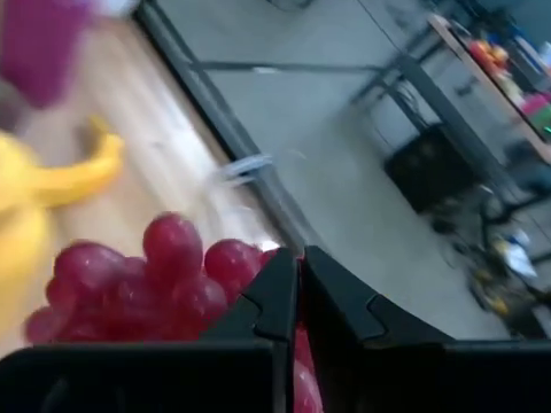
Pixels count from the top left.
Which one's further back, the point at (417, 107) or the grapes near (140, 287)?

I think the point at (417, 107).

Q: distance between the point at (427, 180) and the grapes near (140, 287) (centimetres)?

Roughly 271.6 cm in a straight line.

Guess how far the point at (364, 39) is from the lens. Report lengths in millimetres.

I'd estimate 4068 mm.

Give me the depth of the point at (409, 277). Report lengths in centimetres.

About 226.6 cm from the camera.

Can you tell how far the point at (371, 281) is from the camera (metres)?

The depth is 2.029 m.

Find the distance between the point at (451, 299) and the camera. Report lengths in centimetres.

Close to 242.5 cm.

